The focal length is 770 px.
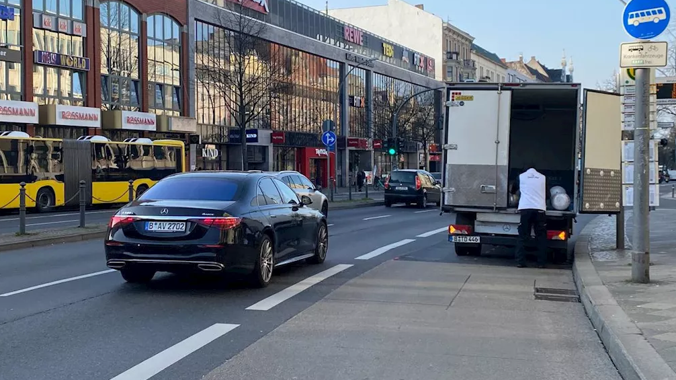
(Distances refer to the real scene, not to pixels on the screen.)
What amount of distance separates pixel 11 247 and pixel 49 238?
122 cm

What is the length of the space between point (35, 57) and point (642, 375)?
121 feet

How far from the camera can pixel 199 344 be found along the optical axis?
6.60 meters

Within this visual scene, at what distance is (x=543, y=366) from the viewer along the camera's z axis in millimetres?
6277

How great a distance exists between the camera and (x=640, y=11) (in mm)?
9506

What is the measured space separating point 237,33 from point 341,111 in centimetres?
3071

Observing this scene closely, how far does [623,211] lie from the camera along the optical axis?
14.3 meters

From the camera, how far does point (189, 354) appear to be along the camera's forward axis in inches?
246

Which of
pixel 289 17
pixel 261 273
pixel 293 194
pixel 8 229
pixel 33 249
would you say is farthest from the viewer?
pixel 289 17

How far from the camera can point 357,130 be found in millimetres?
73314

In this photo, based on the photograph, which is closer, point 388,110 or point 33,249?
point 33,249

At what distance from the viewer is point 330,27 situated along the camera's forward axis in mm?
68600

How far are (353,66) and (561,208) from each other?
61246 millimetres

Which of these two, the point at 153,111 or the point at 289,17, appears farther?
the point at 289,17

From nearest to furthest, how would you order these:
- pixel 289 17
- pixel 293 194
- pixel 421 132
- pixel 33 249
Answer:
1. pixel 293 194
2. pixel 33 249
3. pixel 289 17
4. pixel 421 132

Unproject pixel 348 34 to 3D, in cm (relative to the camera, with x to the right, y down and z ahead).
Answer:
(97, -1459, 7199)

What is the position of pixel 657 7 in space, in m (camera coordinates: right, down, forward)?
(3.85, -2.20, 9.40)

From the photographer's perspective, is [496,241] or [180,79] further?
[180,79]

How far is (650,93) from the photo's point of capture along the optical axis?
33.0 ft

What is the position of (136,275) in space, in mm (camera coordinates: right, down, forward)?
(-2661, 1129, 10023)

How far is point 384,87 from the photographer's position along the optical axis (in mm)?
78487

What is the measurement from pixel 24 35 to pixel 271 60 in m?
16.8

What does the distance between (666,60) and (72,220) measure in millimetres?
17908
